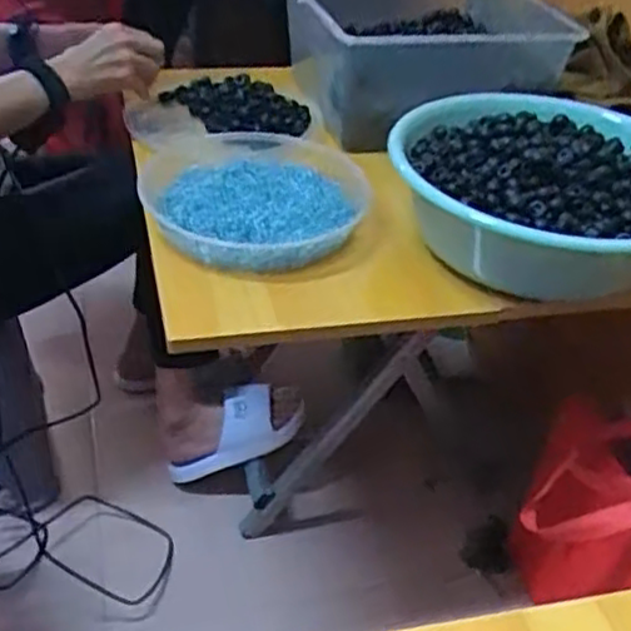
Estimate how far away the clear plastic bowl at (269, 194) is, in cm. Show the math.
Edge pixels: (139, 196), (371, 196)
Physical span ≈ 24.5 cm
Span in the image = 371 − 139 = 232 px
Focal length ≈ 810 px
Distance from the camera = focal length × physical span ÷ span in the image = 810 × 24.5 ÷ 232 = 85.5 cm
